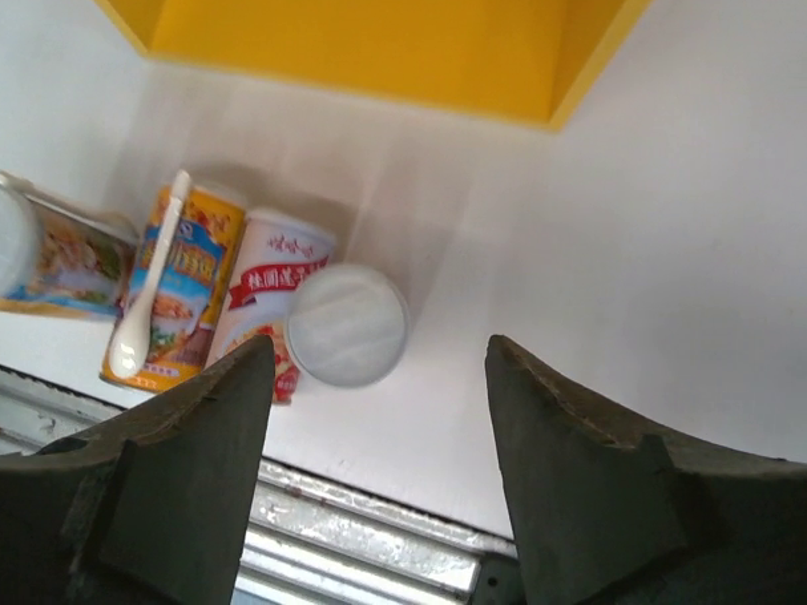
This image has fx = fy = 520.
Rotate the picture 90 degrees clockwise. Does the white-red can at (285, 249) end up above or below the white spoon at (132, 338)? Answer: below
Where should a robot be, right or left of the white spoon at (132, 338), to pull it away from the side edge of the picture it's nearest? Answer: right
Scanning the gripper left-to-right across the camera view, does it line up with the white-red can at (285, 249) before or after crossing where it is now? Answer: before
